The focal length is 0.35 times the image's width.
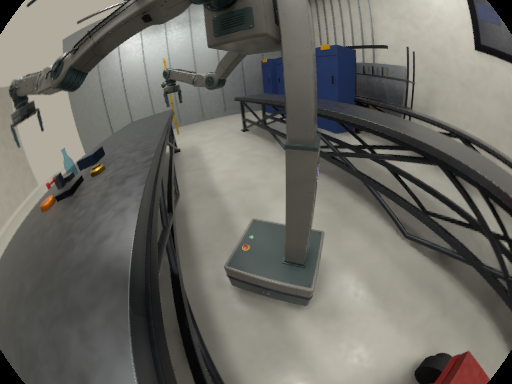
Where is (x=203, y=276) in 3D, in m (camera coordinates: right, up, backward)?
(-0.377, -0.607, -1.168)

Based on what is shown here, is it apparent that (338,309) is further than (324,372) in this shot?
Yes

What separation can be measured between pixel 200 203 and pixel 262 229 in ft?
3.27

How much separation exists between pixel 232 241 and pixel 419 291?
60.75 inches

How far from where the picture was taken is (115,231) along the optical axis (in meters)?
0.31

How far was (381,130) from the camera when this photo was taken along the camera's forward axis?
1053 mm

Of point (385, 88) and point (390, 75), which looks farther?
point (385, 88)

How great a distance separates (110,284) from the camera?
0.671 ft

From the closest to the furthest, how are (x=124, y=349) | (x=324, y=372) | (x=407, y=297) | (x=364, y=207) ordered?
1. (x=124, y=349)
2. (x=324, y=372)
3. (x=407, y=297)
4. (x=364, y=207)

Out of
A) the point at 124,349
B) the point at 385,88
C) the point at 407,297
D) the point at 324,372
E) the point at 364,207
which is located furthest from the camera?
the point at 385,88

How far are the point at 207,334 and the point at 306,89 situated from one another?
1270 millimetres

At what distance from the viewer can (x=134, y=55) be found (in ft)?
12.78

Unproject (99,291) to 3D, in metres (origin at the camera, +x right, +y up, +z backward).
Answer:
(-0.262, -0.167, -0.189)

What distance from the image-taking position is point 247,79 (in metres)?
6.01

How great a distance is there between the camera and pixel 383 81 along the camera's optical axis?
340.5cm

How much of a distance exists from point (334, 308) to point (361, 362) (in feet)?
1.33

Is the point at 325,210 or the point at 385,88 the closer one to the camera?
the point at 325,210

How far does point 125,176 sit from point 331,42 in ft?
23.07

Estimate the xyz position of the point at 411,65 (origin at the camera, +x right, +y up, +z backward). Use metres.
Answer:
(3.815, 3.103, -2.460)

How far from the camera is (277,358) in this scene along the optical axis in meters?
0.67

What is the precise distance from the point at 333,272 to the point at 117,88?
7.41 meters

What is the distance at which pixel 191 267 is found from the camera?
123.6cm

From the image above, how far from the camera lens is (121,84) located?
13.842 feet
